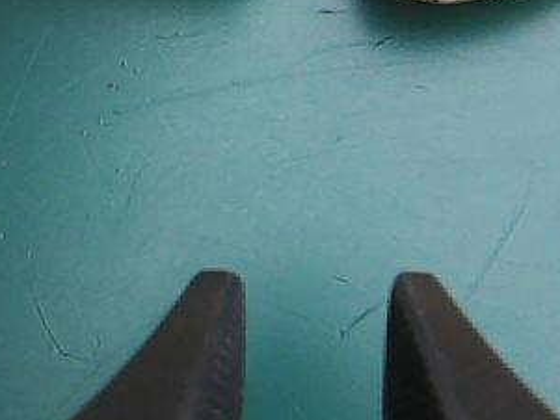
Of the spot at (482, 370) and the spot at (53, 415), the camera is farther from the spot at (53, 415).
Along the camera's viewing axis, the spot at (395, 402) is 114 millimeters out.
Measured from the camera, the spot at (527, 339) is 214 millimeters away.
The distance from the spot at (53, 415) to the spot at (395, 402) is 126 millimeters.
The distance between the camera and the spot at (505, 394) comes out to 91 millimeters.
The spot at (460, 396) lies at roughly 90 millimeters from the camera.
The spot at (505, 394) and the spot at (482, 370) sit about 5 millimeters from each other.
